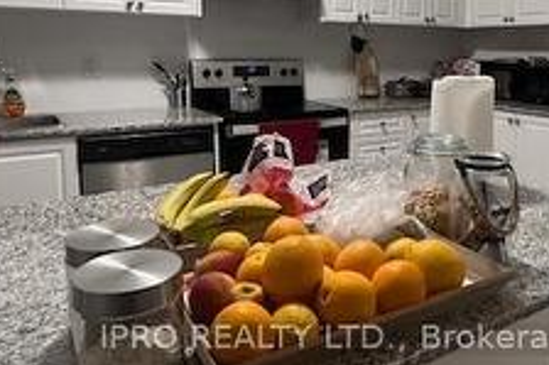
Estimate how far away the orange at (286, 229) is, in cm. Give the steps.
Endpoints: (264, 235), (306, 224)
True span ≈ 7.3 cm
Span in pixels = √((306 - 264)² + (235 - 224)²) = 43 px
Focal length ≈ 510 px
Distance from the camera = focal length · true span / span in pixels = 510 · 7.3 / 43 = 86.6 cm
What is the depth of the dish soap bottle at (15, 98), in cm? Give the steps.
Endpoints: (6, 73), (17, 118)
True span ≈ 23.1 cm
Span in pixels = √((17 - 6)² + (118 - 73)²) = 46 px
Distance from the camera = focal length · true span / span in pixels = 510 · 23.1 / 46 = 256.1 cm
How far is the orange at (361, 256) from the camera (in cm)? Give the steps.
Endpoints: (334, 259), (384, 259)
True span ≈ 7.5 cm
Span in pixels = 384 - 334 = 50 px
Distance from the camera = focal length · true span / span in pixels = 510 · 7.5 / 50 = 76.5 cm
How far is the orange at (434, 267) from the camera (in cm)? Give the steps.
Endpoints: (427, 238), (452, 289)
True span ≈ 8.5 cm
Span in pixels = √((452 - 427)² + (289 - 238)²) = 57 px
Distance from the camera = focal length · true span / span in pixels = 510 · 8.5 / 57 = 76.1 cm
